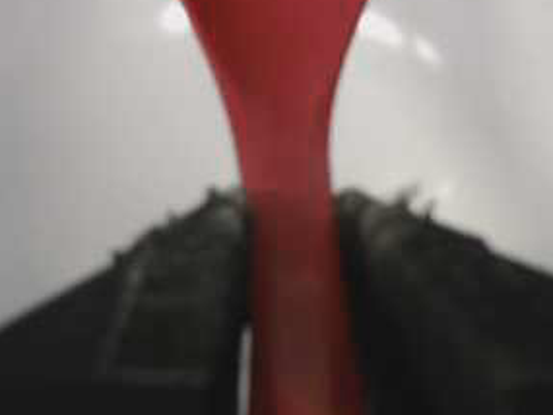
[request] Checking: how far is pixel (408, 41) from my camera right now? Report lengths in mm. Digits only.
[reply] 270
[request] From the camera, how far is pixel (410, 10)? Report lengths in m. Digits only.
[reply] 0.267
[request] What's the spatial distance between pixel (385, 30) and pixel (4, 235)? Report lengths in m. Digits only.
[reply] 0.092
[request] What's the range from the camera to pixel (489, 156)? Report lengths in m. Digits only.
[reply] 0.265
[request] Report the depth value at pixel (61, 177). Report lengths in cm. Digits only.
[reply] 26.9
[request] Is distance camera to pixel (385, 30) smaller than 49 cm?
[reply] Yes
